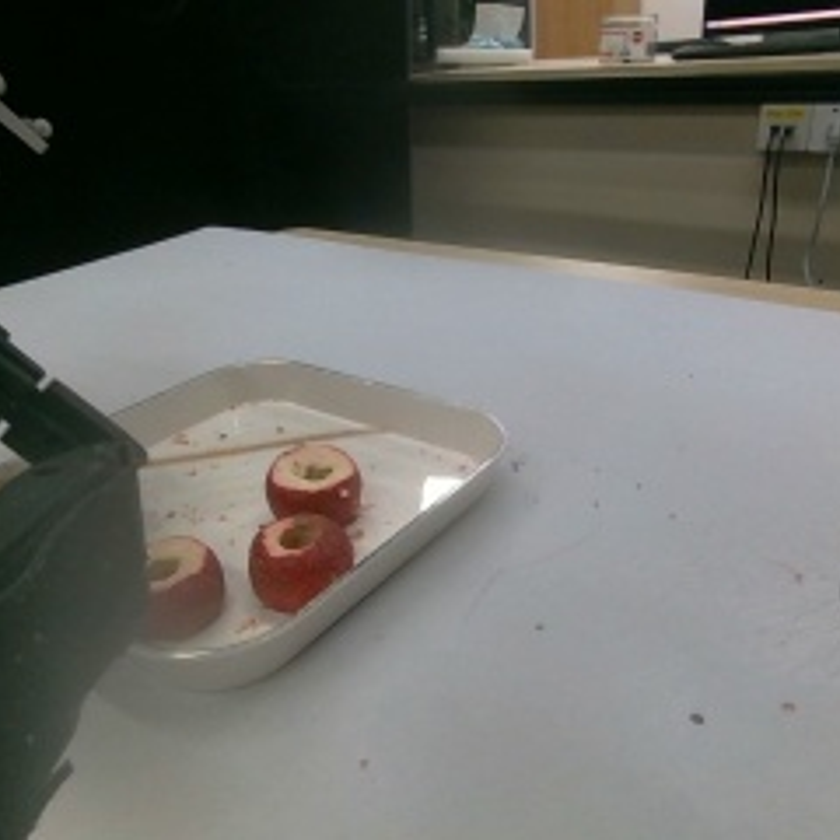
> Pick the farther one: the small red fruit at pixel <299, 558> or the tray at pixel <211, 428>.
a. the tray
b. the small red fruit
a. the tray
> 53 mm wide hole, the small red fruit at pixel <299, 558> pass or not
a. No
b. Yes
b. Yes
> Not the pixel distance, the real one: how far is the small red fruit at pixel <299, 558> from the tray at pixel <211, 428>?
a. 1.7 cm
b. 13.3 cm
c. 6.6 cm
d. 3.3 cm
b. 13.3 cm
